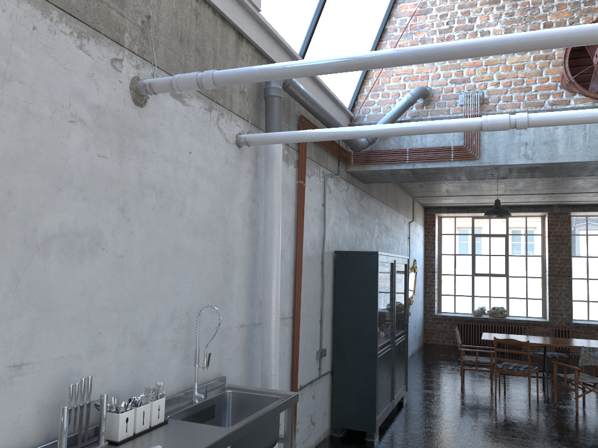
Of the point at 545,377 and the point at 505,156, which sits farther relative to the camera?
the point at 545,377

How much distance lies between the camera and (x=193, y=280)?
11.9 ft

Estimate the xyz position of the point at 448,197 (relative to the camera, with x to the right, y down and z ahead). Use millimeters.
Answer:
(3705, -660, 12859)

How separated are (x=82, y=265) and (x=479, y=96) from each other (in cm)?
557

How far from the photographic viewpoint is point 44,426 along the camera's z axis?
95.6 inches

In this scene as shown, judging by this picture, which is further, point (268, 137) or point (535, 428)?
point (535, 428)

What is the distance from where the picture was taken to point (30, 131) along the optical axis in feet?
7.75

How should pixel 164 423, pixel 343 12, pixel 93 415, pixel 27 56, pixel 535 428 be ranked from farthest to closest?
pixel 535 428 > pixel 343 12 > pixel 164 423 > pixel 93 415 > pixel 27 56

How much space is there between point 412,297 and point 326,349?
6384 mm

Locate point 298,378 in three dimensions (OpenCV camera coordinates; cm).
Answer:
(0, 165, 551)

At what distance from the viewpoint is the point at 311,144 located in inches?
233

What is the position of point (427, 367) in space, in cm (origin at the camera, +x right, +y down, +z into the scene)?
(275, 307, 1105)

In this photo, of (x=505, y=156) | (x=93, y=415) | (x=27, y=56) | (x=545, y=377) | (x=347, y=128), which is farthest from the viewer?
(x=545, y=377)

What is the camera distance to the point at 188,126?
11.7 ft

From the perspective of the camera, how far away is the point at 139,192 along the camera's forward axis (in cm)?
308

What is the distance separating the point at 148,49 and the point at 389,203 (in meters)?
7.55

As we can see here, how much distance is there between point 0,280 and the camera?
7.28ft

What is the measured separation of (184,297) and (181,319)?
153 millimetres

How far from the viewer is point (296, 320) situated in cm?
535

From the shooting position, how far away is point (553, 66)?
6472 mm

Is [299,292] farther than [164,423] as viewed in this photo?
Yes

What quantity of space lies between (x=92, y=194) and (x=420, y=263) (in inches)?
482

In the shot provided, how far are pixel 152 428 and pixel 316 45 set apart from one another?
4.40m
